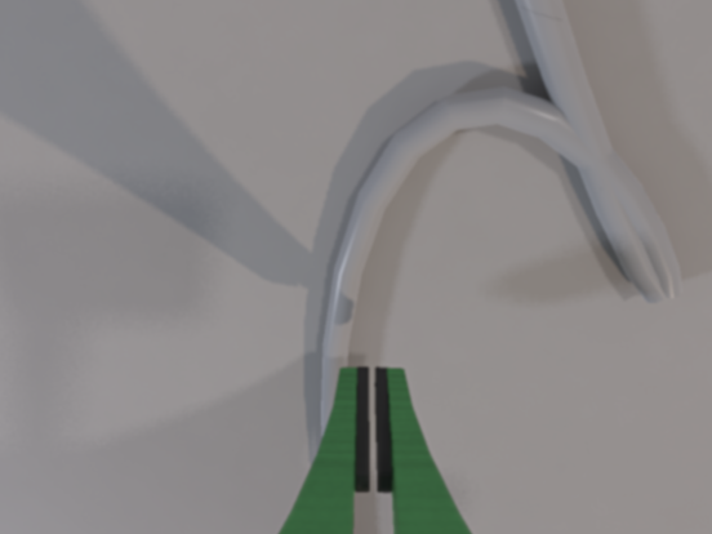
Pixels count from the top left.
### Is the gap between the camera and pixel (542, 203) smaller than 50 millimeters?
Nope.

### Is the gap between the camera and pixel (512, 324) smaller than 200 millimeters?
Yep.

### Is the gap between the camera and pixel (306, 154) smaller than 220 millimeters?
Yep.

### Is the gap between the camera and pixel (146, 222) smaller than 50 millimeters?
Nope.

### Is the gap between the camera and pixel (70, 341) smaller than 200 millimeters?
Yep.

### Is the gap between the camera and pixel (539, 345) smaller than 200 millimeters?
Yep.

